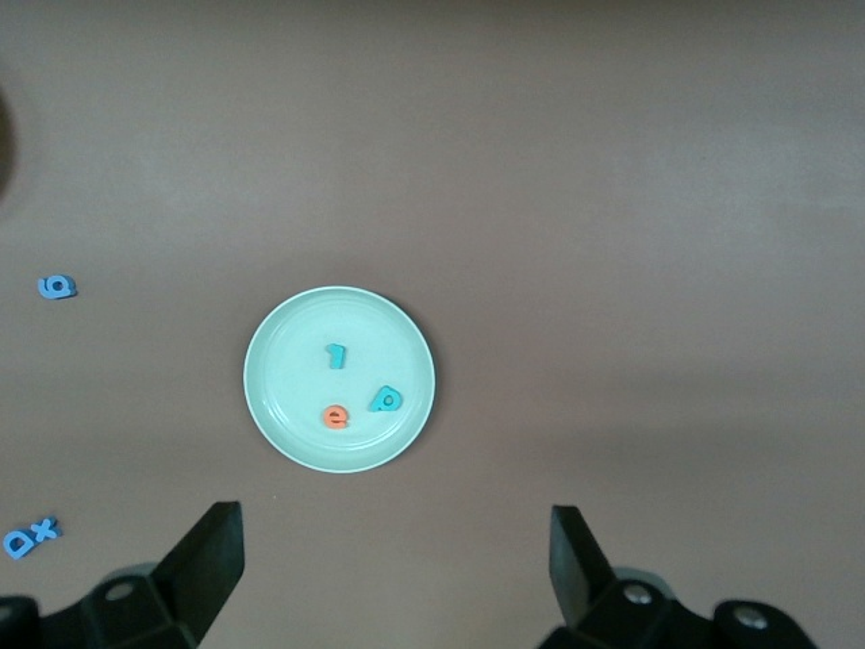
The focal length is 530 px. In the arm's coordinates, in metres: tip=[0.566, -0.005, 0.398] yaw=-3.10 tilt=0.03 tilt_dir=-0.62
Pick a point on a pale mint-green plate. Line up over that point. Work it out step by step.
Pale mint-green plate: pixel (299, 372)
Spot straight below the gripper: (429, 348)
Error right in the image ≈ -0.140 m
Error up in the image ≈ -0.027 m
Image right, in the arm's axes = (cos(yaw), sin(yaw)) = (cos(-3.10), sin(-3.10)) = (-0.999, -0.042)
Image up, in the arm's axes = (-sin(yaw), cos(yaw)) = (0.042, -0.999)
Move = error right × image right + error up × image up = -0.140 × (-0.999, -0.042) + (-0.027) × (0.042, -0.999) = (0.139, 0.033) m
Goal = tip + move = (0.566, -0.005) + (0.139, 0.033) = (0.705, 0.028) m
Distance to move = √(0.139² + 0.033²) = 0.143 m
Lined up before the move (within 0.02 m)? 0.143 ≥ 0.02, so no
